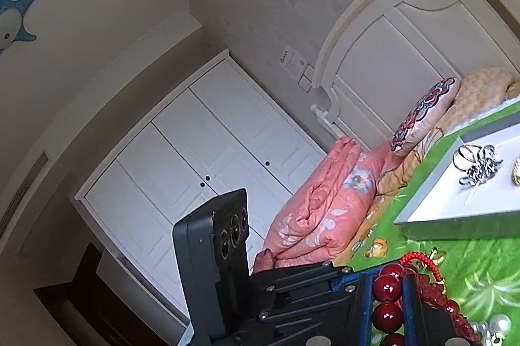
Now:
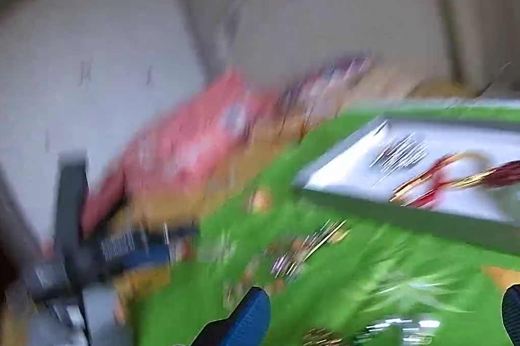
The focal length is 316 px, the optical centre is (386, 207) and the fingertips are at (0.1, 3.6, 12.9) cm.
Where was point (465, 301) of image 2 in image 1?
out of view
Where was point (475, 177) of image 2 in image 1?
out of view
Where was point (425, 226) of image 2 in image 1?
[506, 229]
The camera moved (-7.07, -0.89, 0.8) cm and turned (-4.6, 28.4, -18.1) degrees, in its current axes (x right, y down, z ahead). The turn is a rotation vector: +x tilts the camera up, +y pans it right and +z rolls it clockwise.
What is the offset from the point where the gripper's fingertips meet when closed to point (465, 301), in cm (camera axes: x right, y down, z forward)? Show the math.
Same point in image 1: out of view, so can't triangulate
Depth by eye ≈ 19.9 cm
Right of the camera ≈ 5.3 cm
Down from the camera ≈ 6.3 cm
From the fingertips = (right, down, depth) - fingertips = (5.3, 6.3, 19.9) - (0.1, 3.6, 12.9) = (5.2, 2.7, 7.0) cm
Between the fingers? no
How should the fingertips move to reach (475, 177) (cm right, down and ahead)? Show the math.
Same point in image 1: out of view, so can't triangulate
Depth by eye ≈ 29.5 cm
Right of the camera ≈ 8.6 cm
Down from the camera ≈ -2.9 cm
From the fingertips = (right, down, depth) - fingertips = (8.6, -2.9, 29.5) - (0.1, 3.6, 12.9) = (8.5, -6.5, 16.6) cm
Between the fingers? no
